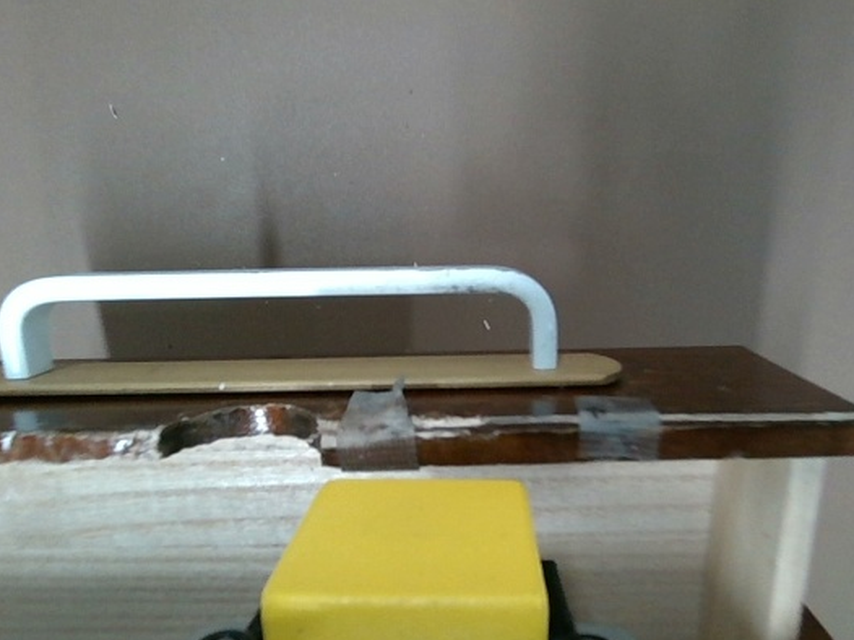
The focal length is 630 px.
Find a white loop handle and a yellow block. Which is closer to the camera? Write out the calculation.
White loop handle: pixel (21, 325), depth ≈ 18.9 cm
Yellow block: pixel (405, 598), depth ≈ 11.4 cm
Depths: 11.4 < 18.9
Closer to the camera: yellow block
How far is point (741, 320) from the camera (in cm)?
34.8
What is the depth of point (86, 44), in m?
0.30
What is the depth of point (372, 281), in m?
0.19
